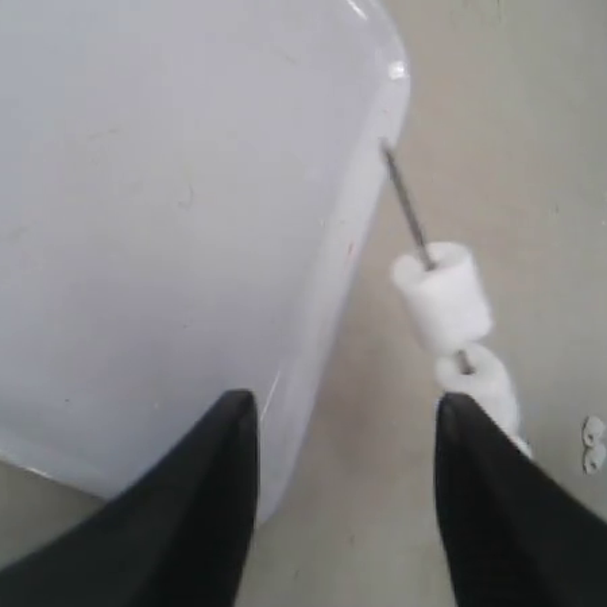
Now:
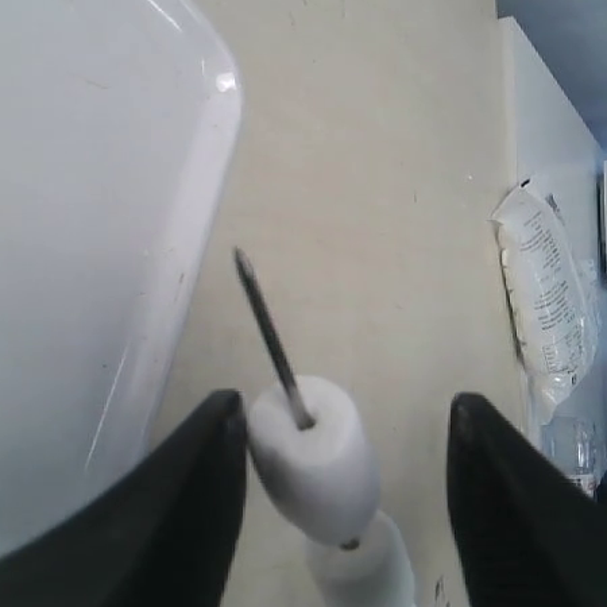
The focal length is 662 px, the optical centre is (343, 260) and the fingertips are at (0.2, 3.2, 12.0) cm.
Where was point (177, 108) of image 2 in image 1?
[354, 91]
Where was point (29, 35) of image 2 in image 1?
[242, 11]
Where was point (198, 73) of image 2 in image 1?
[374, 61]
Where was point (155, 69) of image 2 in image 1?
[339, 53]
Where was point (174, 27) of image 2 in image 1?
[358, 16]
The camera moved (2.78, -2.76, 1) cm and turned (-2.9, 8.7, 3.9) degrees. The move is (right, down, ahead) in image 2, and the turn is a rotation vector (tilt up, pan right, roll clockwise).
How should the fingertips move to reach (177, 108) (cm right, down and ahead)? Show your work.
In image 1: (354, 91)
Lens distortion: small
Corrected for the turn = (354, 91) rotated by (2.9, -8.7, -3.9) degrees = (239, 56)
Disparity in x = 239 - 177 = 62 px
Pixels from centre = 239 - 343 = -104 px
Depth = (focal length * move right - pixels from centre * move ahead) / disparity = (662 * 2.78 - (-104) * 1) / 62 = (1840.36 - (-104)) / 62 = 1944.36 / 62 = 31.4 cm
Right of the camera = (x - centre x) * depth / focal length = (177 - 343) * 31.4 / 662 = -7.9 cm
Down from the camera = (y - centre y) * depth / focal length = (108 - 260) * 31.4 / 662 = -7.2 cm
Offset = (right, down, depth) - fingertips = (-7.9, -7.2, 31.4) - (0.2, 3.2, 12.0) = (-8.1, -10.4, 19.4) cm
Between the fingers? no
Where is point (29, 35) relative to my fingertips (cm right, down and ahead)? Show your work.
In image 1: (242, 11)
Lens distortion: small
Corrected for the turn = (242, 11) rotated by (2.9, -8.7, -3.9) degrees = (113, -27)
Disparity in x = 113 - 29 = 84 px
Pixels from centre = 113 - 343 = -230 px
Depth = (focal length * move right - pixels from centre * move ahead) / disparity = (662 * 2.78 - (-230) * 1) / 84 = (1840.36 - (-230)) / 84 = 2070.36 / 84 = 24.6 cm
Right of the camera ~ -11.5 cm
Down from the camera ~ -8.2 cm
Offset = (right, down, depth) - fingertips = (-11.5, -8.2, 24.6) - (0.2, 3.2, 12.0) = (-11.7, -11.4, 12.6) cm
Between the fingers? no
